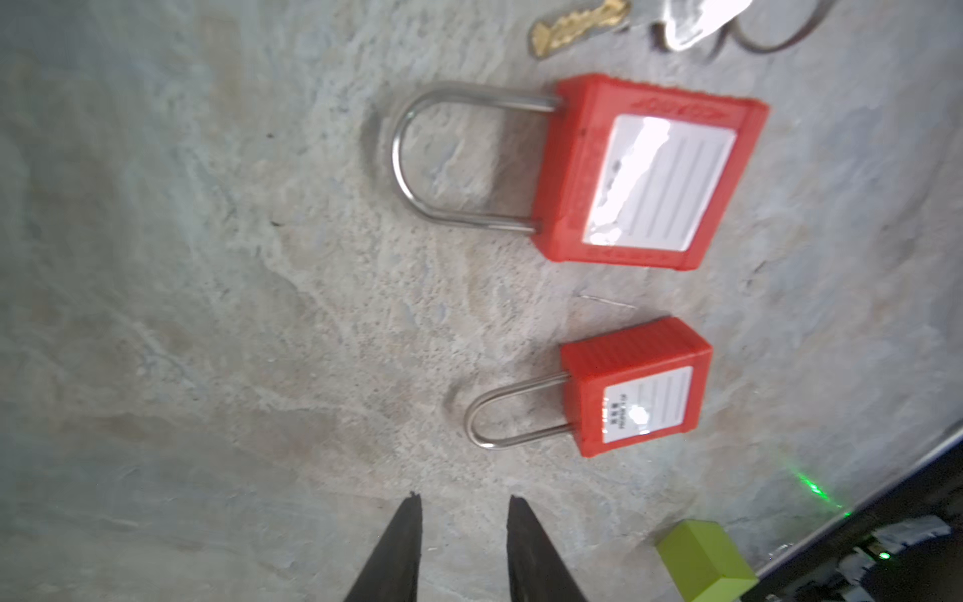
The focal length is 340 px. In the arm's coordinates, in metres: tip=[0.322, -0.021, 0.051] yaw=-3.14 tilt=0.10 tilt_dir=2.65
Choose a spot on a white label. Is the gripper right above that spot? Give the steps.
White label: pixel (636, 388)
Where the gripper would land: (450, 396)
Gap right in the picture ≈ 0.063 m
Gap up in the picture ≈ 0.015 m
Picture right, in the arm's axes = (cos(yaw), sin(yaw)) = (cos(-3.14), sin(-3.14)) = (-1.000, -0.002)
Picture up, in the arm's axes = (-sin(yaw), cos(yaw)) = (0.002, -1.000)
Move = gap right * picture right + gap up * picture up = 0.063 * (-1.000, -0.002) + 0.015 * (0.002, -1.000) = (-0.063, -0.015) m
Goal = tip + move = (0.322, -0.021) + (-0.063, -0.015) = (0.259, -0.036) m
Length of the move = sqrt((-0.063)^2 + (-0.015)^2) = 0.065 m
Lined up (within 0.02 m)? 0.065 >= 0.02, so no
